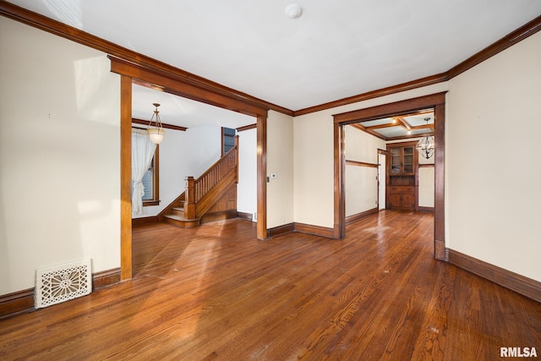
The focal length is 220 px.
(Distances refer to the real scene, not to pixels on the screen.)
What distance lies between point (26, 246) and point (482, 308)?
13.9ft

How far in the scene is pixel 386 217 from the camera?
21.8 ft

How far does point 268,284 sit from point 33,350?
6.23 ft

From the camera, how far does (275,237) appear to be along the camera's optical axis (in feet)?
14.6

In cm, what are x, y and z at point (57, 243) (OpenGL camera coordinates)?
(-211, -62, -219)

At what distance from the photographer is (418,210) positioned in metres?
7.79

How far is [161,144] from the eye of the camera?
244 inches

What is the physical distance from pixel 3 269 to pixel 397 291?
374cm

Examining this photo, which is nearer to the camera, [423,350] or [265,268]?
[423,350]

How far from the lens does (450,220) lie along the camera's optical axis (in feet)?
10.4

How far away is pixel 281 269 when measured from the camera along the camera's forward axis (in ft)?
9.64

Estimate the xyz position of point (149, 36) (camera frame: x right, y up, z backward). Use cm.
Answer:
(-127, 150, -231)

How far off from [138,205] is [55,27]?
4255mm

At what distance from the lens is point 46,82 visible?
213cm

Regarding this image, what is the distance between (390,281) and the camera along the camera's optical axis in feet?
8.39

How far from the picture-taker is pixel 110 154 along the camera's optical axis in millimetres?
2488

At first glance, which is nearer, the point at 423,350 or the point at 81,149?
the point at 423,350

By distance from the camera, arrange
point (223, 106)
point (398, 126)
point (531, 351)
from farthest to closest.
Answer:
point (398, 126) > point (223, 106) > point (531, 351)

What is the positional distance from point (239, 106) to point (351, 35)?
2.14m

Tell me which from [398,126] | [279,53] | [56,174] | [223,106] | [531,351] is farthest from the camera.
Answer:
[398,126]

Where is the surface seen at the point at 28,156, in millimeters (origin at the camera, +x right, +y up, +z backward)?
(-2239, 219, -2043)

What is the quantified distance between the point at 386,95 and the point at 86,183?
4.40 metres

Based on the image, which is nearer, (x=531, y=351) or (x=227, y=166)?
(x=531, y=351)
